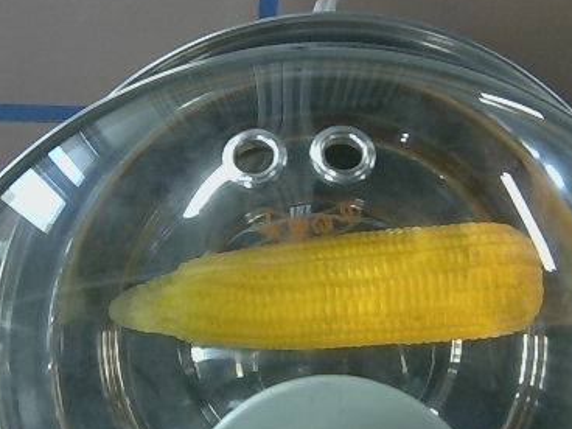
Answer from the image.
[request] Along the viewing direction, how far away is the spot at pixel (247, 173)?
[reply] 0.221 m
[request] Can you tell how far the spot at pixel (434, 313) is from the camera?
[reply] 0.212 m
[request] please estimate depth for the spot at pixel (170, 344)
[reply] 0.224 m
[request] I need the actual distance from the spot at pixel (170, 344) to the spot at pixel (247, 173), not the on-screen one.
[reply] 0.059 m
